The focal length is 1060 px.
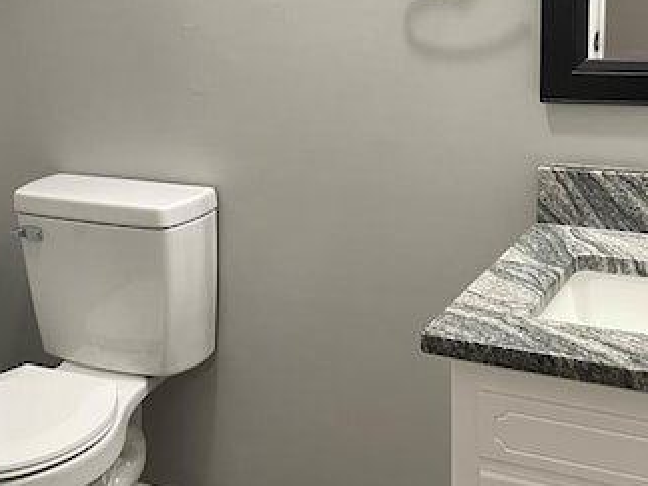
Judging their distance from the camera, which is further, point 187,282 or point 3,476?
point 187,282

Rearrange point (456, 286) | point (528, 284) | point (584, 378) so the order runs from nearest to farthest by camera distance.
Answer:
point (584, 378)
point (528, 284)
point (456, 286)

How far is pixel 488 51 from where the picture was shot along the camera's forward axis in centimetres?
188

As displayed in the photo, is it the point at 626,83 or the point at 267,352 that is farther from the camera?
the point at 267,352

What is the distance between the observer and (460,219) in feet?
6.57

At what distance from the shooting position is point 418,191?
202 cm

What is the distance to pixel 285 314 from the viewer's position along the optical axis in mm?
2232

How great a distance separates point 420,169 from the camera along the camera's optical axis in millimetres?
2007

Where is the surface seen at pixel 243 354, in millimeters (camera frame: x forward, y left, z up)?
(2317, 175, -243)

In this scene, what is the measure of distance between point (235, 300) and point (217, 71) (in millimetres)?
495

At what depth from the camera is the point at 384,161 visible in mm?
2034

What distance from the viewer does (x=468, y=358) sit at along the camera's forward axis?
1.44m

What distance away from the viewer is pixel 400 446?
220cm

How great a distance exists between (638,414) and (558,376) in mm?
108

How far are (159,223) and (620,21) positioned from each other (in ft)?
3.07

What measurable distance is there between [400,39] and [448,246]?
40cm

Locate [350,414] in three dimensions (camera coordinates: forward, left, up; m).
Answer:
(2.23, -0.05, -0.36)

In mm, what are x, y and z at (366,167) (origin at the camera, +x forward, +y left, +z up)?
(2053, -80, 145)

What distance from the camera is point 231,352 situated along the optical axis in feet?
7.65

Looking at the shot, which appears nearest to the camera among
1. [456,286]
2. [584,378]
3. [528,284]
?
[584,378]

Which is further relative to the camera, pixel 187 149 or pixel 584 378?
pixel 187 149

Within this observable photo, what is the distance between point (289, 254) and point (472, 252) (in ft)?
1.27

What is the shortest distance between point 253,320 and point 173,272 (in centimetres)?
22
